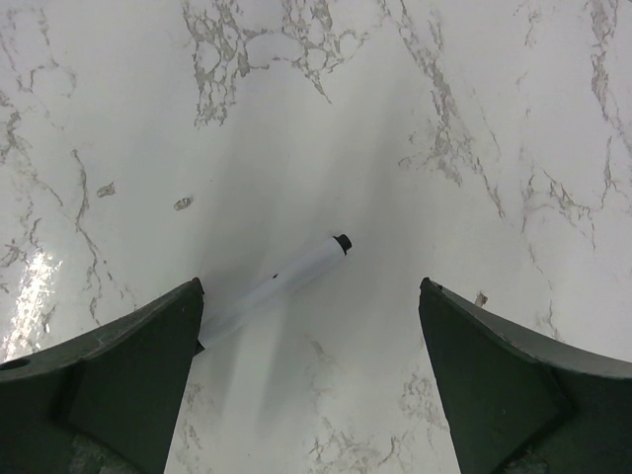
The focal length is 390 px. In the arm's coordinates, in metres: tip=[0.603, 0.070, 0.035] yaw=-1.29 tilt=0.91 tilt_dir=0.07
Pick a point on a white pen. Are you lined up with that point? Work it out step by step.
White pen: pixel (272, 286)
Spot straight below the gripper: (300, 287)
Gap right in the image ≈ -0.012 m
Gap up in the image ≈ 0.001 m
Image right, in the arm's axes = (cos(yaw), sin(yaw)) = (cos(-1.29), sin(-1.29)) = (0.277, -0.961)
Image up, in the arm's axes = (-sin(yaw), cos(yaw)) = (0.961, 0.277)
Move = gap right × image right + gap up × image up = -0.012 × (0.277, -0.961) + 0.001 × (0.961, 0.277) = (-0.002, 0.012) m
Target = tip + move = (0.603, 0.070) + (-0.002, 0.012) = (0.601, 0.082) m
Distance to move = √((-0.002)² + 0.012²) = 0.012 m
Lined up (within 0.02 m)? 0.012 < 0.02, so yes
